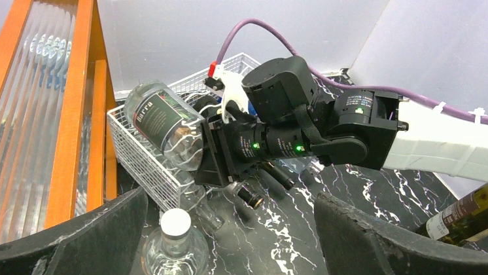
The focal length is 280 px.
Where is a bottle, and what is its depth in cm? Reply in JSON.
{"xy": [175, 251], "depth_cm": 33.3}
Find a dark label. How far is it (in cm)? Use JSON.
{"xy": [157, 118], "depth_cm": 44.1}
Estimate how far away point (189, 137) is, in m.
0.44
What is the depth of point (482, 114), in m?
0.27
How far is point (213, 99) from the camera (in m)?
0.68
